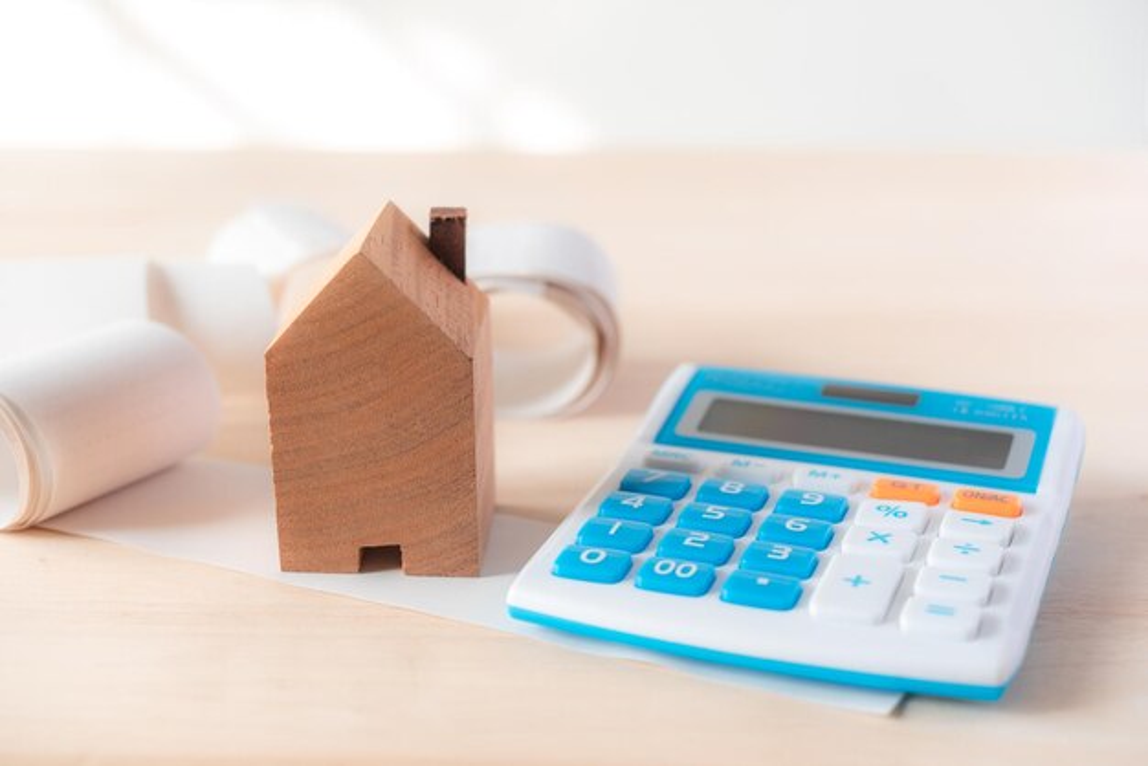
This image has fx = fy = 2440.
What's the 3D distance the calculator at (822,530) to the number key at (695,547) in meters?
0.030m
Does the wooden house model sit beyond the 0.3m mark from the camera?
Yes
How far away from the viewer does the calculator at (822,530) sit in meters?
0.543m
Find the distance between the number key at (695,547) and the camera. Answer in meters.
0.536m
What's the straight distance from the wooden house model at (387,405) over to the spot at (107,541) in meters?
0.089m
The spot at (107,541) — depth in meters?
0.586m
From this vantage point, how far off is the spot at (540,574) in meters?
0.534m
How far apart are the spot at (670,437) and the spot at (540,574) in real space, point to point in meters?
0.079m
